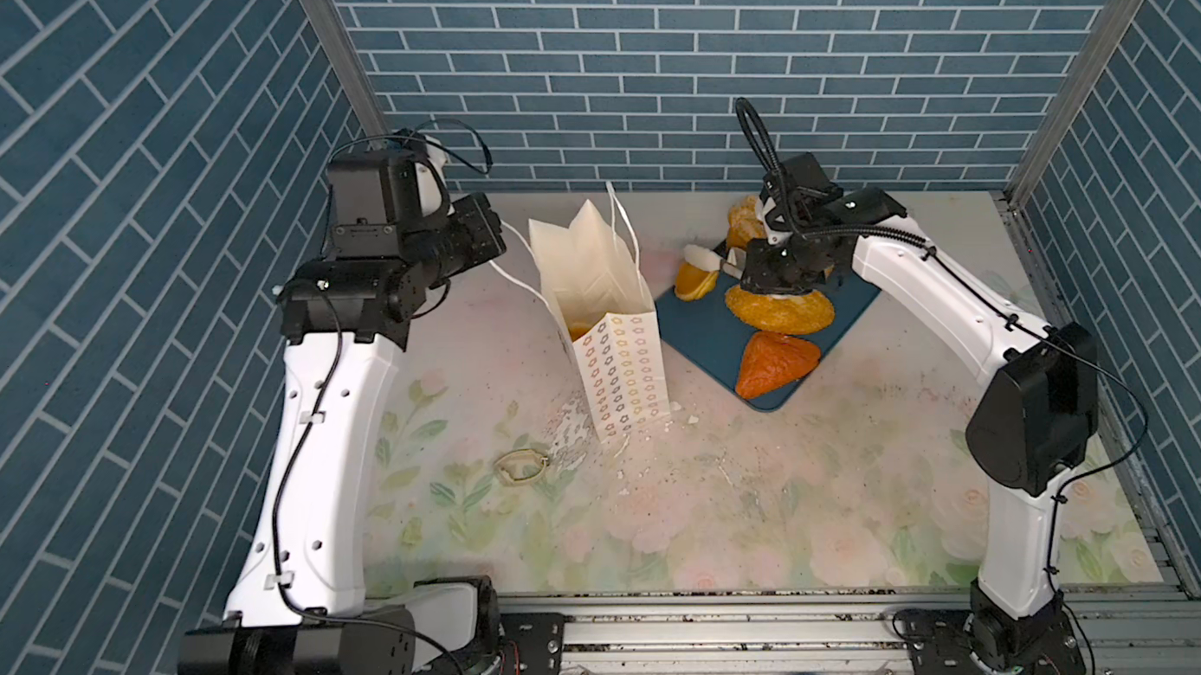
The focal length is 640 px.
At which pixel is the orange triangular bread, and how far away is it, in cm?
(769, 362), 95.5 cm
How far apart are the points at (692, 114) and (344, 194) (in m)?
0.735
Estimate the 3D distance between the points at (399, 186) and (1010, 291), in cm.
99.5
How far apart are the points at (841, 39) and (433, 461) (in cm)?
89.1
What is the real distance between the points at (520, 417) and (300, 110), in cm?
56.5
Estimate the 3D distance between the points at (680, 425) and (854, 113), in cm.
62.2
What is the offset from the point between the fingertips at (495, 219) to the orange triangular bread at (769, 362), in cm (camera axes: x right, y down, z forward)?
34.0, 20.3, 22.9
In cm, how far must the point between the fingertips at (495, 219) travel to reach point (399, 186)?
20.6
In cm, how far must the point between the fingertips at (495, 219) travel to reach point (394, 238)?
22.2
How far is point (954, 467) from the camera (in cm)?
90.4
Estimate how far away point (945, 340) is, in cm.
57.6
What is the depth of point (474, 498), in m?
0.871
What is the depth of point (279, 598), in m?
0.376
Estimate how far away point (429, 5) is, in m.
0.989
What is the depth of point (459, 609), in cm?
62.5
